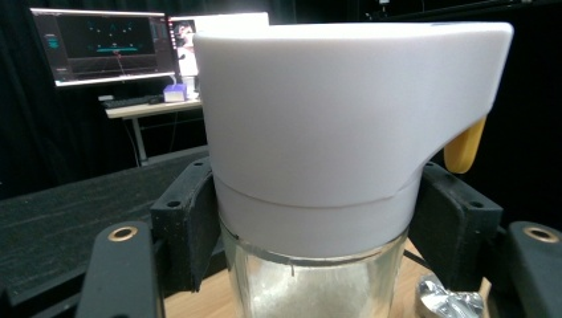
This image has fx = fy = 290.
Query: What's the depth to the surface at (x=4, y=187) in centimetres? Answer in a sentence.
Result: From the lens, the surface at (x=4, y=187) is about 135 centimetres away.
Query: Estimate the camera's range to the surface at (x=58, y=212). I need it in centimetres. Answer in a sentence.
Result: The camera sees the surface at (x=58, y=212) at a depth of 24 centimetres.
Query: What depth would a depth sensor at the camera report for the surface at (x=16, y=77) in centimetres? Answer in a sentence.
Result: The camera is separated from the surface at (x=16, y=77) by 152 centimetres.
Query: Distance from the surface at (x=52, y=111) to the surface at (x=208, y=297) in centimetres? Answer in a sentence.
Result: Between the surface at (x=208, y=297) and the surface at (x=52, y=111), the distance is 178 centimetres.
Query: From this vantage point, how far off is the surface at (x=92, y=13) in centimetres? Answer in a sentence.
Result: The camera is separated from the surface at (x=92, y=13) by 143 centimetres.
